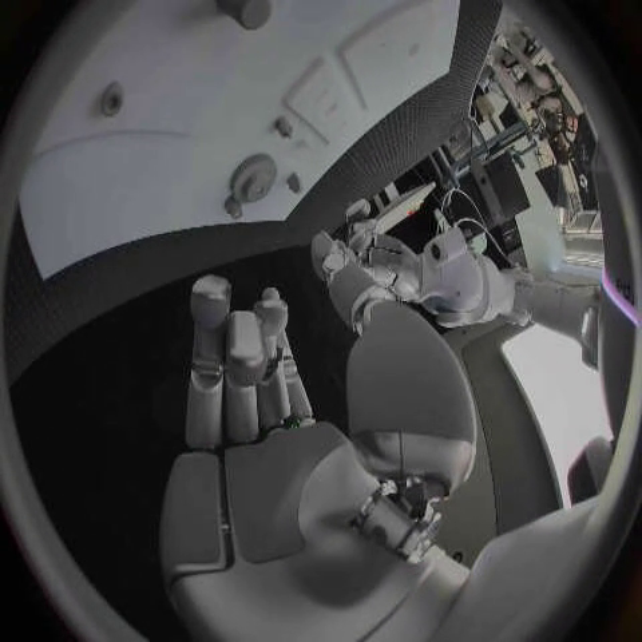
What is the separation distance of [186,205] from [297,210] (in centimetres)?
25.6

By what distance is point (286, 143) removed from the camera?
17.7 centimetres

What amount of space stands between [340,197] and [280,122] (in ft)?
1.105

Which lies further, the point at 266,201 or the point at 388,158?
the point at 388,158

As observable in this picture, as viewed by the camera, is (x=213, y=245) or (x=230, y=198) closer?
(x=230, y=198)

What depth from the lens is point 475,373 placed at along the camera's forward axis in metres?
1.507

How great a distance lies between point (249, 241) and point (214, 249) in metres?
0.087

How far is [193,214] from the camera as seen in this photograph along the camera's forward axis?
0.174 meters

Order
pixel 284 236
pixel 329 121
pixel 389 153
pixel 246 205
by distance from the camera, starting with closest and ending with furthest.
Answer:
pixel 329 121, pixel 246 205, pixel 389 153, pixel 284 236

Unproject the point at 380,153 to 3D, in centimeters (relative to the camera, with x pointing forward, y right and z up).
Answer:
(32.0, 14.3, 29.6)

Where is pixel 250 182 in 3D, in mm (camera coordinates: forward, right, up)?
(179, -76, 129)

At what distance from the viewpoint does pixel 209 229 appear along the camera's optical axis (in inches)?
8.91

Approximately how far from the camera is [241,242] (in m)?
0.332

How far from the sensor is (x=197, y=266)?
283 mm

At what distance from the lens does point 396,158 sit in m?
0.381

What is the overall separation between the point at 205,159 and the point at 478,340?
273.5cm

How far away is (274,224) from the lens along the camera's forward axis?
1.183 ft
